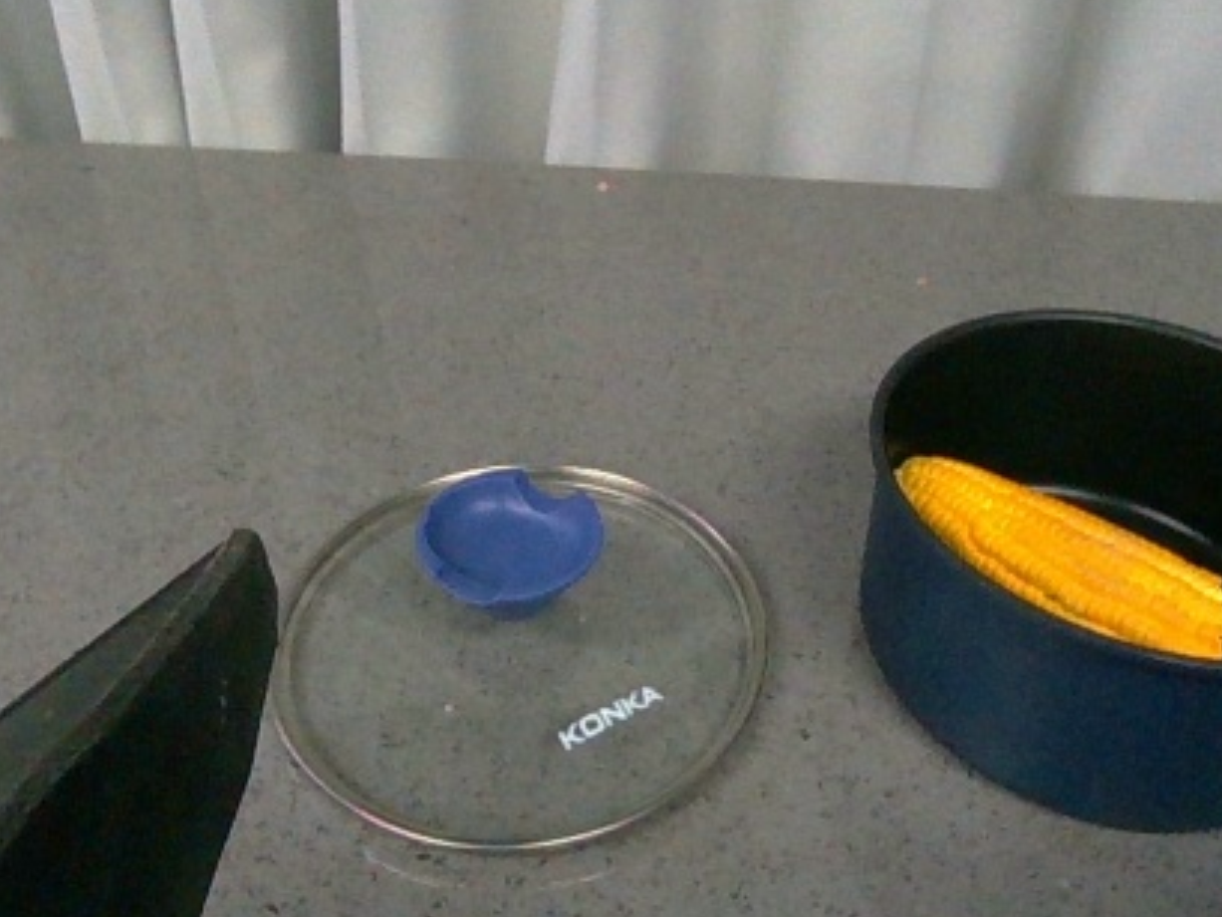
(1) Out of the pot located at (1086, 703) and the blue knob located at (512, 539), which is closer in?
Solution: The pot is in front.
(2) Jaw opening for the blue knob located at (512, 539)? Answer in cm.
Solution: Around 5.8 cm across.
